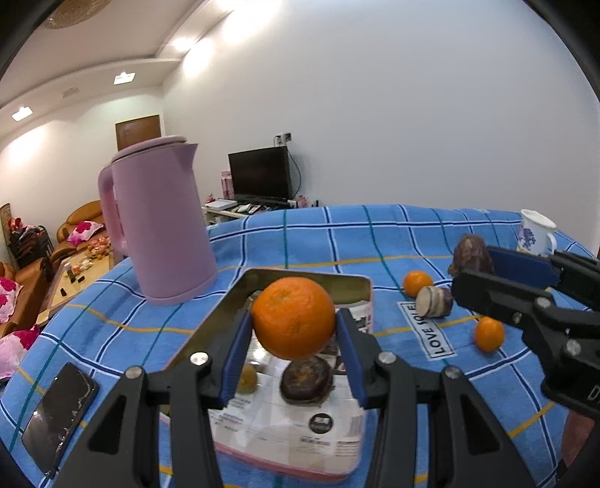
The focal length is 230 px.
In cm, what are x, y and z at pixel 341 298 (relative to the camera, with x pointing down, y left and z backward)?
(5.0, -5.6, -26.3)

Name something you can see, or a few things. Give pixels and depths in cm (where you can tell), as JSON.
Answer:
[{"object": "open tin", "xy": [341, 287], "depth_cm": 25.4}, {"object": "white floral mug", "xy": [534, 231]}, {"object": "black phone", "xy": [56, 413]}, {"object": "dark round fruit", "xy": [307, 379], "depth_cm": 15.4}]

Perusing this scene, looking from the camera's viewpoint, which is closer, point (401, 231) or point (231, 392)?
point (231, 392)

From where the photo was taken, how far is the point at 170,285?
0.288 meters

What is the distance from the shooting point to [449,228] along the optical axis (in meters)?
0.378

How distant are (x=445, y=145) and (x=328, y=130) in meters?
0.826

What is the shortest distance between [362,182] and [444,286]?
1.349 m

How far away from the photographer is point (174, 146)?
238 millimetres

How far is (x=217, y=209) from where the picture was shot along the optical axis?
6.904 ft

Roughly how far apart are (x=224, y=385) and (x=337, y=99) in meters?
1.718

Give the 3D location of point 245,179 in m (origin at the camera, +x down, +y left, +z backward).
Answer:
(-0.730, 0.454, -2.044)

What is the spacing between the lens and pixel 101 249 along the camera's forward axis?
1.406 m

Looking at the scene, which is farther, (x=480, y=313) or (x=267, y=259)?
(x=267, y=259)

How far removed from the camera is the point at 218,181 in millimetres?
2595

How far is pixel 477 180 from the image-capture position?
3.084 feet

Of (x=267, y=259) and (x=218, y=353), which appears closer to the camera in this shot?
(x=218, y=353)

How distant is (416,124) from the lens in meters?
1.060

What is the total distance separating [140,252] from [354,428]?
0.319 metres
